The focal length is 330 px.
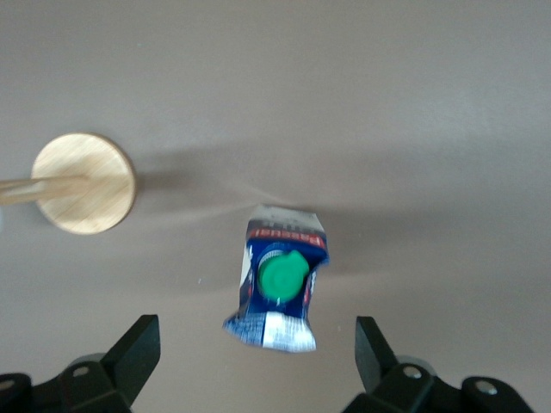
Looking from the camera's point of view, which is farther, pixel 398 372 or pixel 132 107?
pixel 132 107

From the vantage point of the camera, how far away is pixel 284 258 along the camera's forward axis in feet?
0.743

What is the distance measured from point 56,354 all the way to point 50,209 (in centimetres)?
20.3

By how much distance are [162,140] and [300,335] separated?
0.292 metres

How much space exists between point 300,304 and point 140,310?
0.969ft

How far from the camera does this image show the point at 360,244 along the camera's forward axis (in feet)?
1.395

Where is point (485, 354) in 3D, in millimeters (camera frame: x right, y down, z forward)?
(281, 195, 447)

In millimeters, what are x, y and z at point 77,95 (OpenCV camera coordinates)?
(-242, -139, 399)

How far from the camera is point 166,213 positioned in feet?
1.379

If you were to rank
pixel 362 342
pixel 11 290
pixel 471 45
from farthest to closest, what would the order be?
pixel 11 290 > pixel 471 45 > pixel 362 342

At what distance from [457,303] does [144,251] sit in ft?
1.361

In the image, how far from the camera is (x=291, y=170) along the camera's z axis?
0.411 meters

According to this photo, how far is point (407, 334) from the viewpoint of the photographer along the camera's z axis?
1.455ft

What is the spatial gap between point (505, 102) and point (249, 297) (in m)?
0.387

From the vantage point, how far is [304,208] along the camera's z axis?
1.372 feet

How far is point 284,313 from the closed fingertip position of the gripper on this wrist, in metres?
0.069

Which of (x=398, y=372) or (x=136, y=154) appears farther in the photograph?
(x=136, y=154)

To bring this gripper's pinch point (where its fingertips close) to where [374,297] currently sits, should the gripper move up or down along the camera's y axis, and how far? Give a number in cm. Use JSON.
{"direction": "down", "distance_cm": 5.2}

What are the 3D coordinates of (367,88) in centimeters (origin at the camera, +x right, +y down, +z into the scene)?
(10.6, -14.5, 39.6)

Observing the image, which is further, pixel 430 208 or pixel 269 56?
pixel 430 208

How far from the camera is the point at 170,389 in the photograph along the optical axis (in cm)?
45.8

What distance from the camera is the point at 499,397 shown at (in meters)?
0.089

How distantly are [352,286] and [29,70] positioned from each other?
1.561 feet

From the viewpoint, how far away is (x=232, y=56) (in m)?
0.391

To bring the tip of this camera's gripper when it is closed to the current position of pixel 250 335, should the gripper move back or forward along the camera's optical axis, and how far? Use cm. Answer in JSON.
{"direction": "forward", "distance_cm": 6.9}

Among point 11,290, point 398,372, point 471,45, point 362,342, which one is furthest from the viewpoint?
point 11,290

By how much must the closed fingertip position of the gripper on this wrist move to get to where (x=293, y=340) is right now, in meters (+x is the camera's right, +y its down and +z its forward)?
(0.021, 0.028, 0.067)
